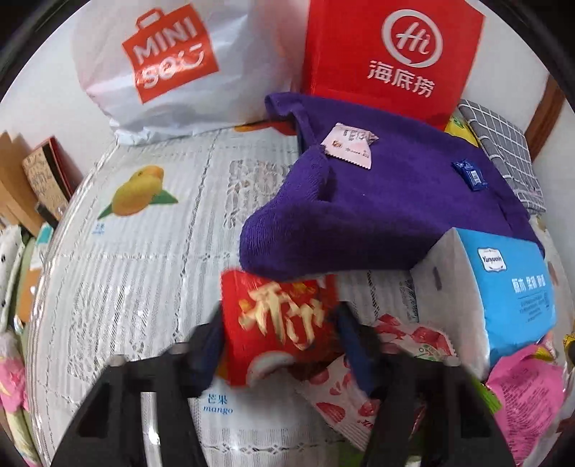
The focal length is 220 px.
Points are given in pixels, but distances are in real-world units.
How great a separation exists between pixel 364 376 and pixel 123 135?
33.1 cm

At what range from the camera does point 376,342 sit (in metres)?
0.077

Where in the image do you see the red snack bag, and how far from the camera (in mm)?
(277, 323), 95 mm

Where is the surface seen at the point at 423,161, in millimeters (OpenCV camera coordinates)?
(179, -113, 224)

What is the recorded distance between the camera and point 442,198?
0.191 m

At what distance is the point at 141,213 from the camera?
0.156 metres

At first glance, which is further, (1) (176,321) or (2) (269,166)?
(2) (269,166)

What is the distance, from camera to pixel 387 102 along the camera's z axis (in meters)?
0.217

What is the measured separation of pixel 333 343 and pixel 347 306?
20 millimetres

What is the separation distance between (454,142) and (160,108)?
0.398 metres

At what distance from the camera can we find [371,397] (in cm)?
6.2

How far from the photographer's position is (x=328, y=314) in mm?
105

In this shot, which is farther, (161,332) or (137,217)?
(137,217)

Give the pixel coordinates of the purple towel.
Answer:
[377, 212]

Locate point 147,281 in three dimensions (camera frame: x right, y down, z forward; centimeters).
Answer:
(-9.0, 2.1, 12.7)

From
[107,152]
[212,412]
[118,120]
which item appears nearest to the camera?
[212,412]

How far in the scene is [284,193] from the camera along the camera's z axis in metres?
0.129

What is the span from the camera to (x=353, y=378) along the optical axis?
0.264 ft

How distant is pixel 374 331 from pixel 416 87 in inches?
11.70
